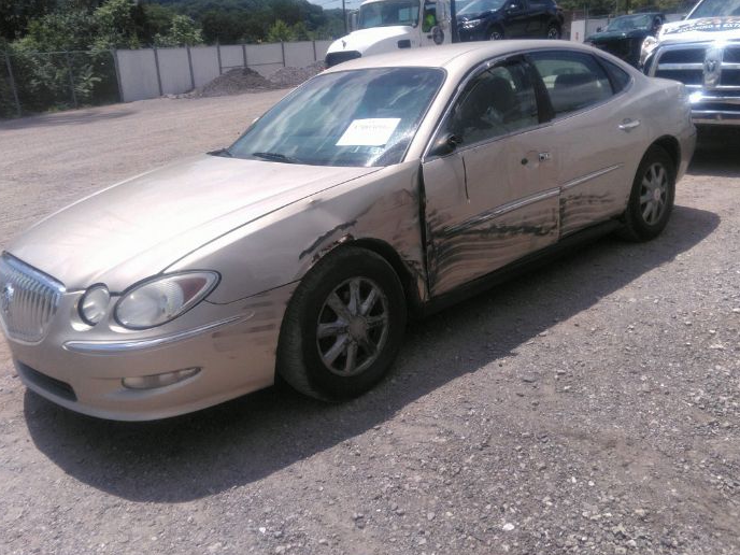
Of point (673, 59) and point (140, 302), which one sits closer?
point (140, 302)

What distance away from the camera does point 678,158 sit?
5720mm

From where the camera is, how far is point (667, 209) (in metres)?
5.67

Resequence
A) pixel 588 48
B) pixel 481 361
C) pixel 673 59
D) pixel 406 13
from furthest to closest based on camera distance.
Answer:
pixel 406 13, pixel 673 59, pixel 588 48, pixel 481 361

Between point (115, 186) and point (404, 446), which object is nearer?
point (404, 446)

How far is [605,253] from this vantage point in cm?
547

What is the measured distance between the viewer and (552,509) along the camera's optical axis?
8.98 feet

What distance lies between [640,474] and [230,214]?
2.05 meters

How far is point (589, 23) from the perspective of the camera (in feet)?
140

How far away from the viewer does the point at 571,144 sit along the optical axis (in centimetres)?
465

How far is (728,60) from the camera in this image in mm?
7582

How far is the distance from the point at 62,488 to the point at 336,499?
1.18 metres

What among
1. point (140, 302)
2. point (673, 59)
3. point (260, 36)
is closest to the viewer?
point (140, 302)

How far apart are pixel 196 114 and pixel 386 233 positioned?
1822cm

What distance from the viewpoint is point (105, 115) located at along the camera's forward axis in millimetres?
23606

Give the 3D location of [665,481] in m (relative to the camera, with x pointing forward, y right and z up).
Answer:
(2.85, 1.14, -0.79)

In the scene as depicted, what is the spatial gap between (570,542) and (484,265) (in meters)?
1.88

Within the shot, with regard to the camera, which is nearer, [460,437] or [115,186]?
[460,437]

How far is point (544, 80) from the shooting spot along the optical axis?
464 centimetres

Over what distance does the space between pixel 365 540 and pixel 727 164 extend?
7280mm

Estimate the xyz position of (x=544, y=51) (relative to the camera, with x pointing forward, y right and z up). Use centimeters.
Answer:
(475, 115, 149)

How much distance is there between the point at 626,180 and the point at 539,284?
102cm

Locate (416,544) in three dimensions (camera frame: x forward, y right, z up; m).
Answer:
(2.61, 0.17, -0.95)
